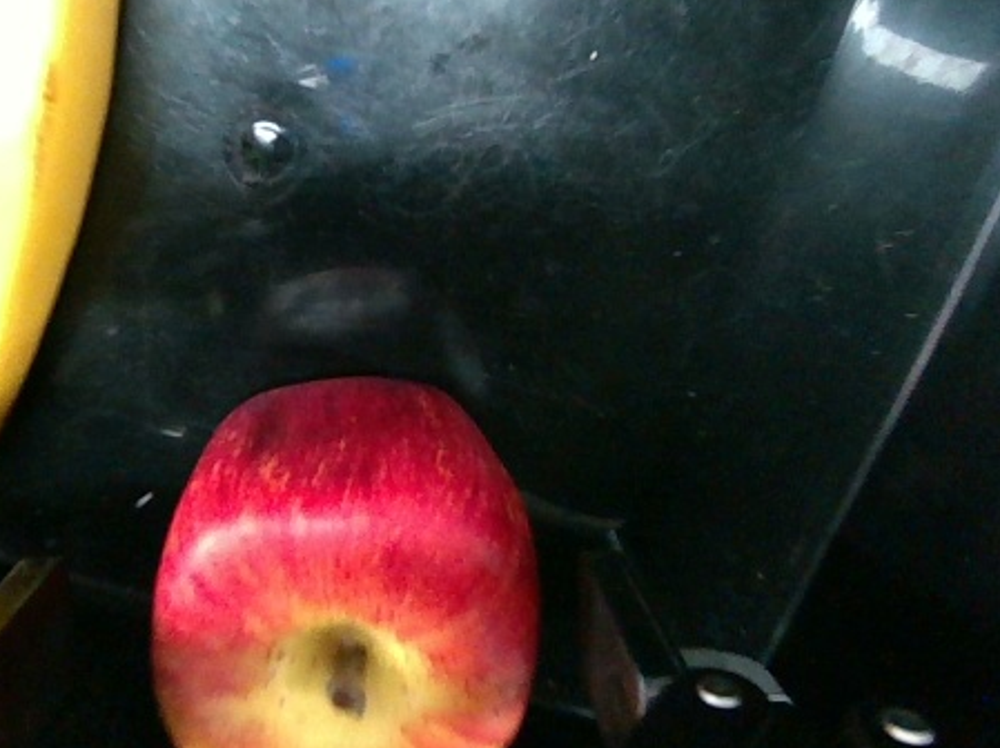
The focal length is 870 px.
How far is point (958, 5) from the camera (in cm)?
16.8
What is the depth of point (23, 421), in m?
0.186
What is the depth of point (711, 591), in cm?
20.2
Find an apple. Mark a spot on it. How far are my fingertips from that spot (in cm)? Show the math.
Where the fingertips would meet: pixel (329, 574), depth ≈ 16.4 cm
Apple: pixel (348, 588), depth ≈ 12.6 cm
Ahead = object depth - fingertip depth = 12.6 - 16.4 = -3.8 cm
Right of the fingertips ≈ 0.5 cm
Down from the fingertips ≈ -1.2 cm
Total distance = √(ahead² + right² + down²) = √((-3.8)² + 0.5² + (-1.2)²) = 4.0 cm
